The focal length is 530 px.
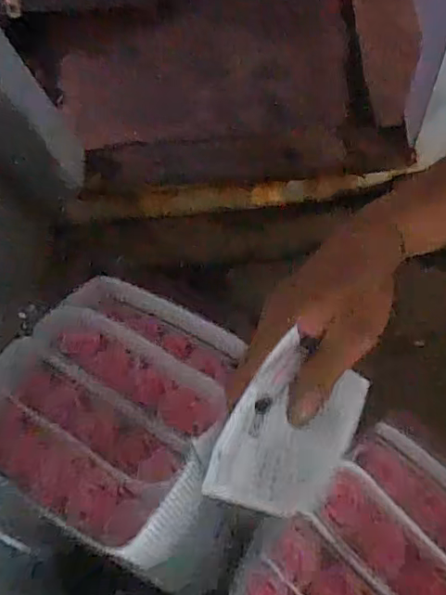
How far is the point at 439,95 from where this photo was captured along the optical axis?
899 millimetres

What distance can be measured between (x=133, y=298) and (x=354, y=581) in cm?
28.4

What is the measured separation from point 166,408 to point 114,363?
6.5 cm

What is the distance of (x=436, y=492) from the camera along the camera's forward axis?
41.2cm

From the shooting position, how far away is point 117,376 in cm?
49.1

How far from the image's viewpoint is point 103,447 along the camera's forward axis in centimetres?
46.6

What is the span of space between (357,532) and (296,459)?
10.7cm

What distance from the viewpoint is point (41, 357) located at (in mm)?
500

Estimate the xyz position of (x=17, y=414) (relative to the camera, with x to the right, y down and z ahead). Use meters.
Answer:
(-0.159, 0.085, 0.482)

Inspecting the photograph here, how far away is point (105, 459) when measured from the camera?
461 millimetres

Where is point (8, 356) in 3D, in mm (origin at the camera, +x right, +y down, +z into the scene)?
(-175, 42, 500)

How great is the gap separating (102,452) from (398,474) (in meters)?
0.229

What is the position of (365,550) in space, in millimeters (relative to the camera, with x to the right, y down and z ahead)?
(105, 173, 407)

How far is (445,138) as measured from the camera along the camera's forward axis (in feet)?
3.282

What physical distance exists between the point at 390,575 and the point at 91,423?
251 mm

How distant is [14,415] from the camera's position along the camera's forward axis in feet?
1.581

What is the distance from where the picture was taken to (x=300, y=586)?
1.333 feet

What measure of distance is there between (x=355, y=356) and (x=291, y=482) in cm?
8.3
